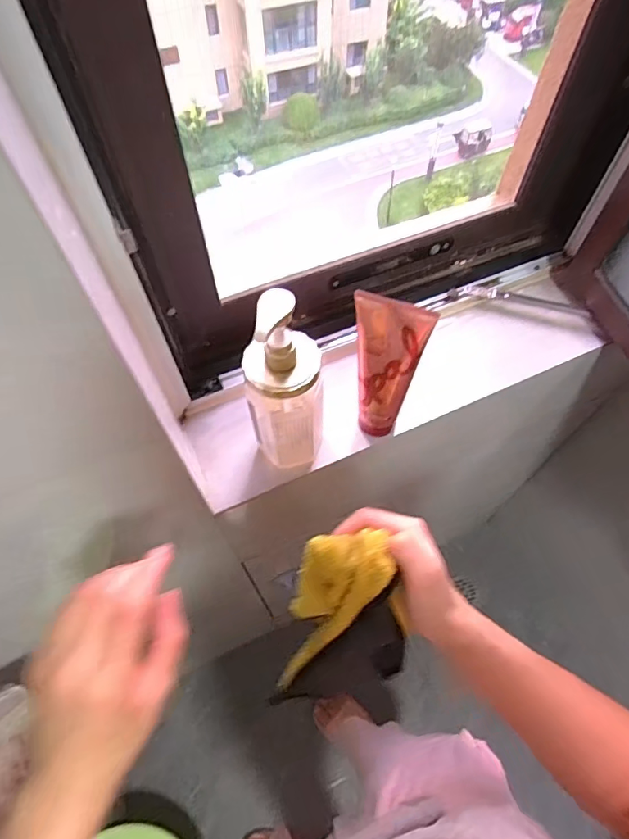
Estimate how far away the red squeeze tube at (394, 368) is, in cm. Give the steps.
Opposite edges: (409, 303), (363, 433)
Real size ≈ 14.0 cm
Size in pixels = √((409 - 363)² + (433 - 303)²) = 138 px
Focal length ≈ 480 px
Depth = focal length × real size / size in pixels = 480 × 14.0 / 138 = 48.7 cm
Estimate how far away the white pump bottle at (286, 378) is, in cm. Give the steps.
Opposite edges: (278, 288), (285, 469)
Real size ≈ 17.6 cm
Size in pixels = √((285 - 278)² + (469 - 288)²) = 181 px
Depth = focal length × real size / size in pixels = 480 × 17.6 / 181 = 46.7 cm
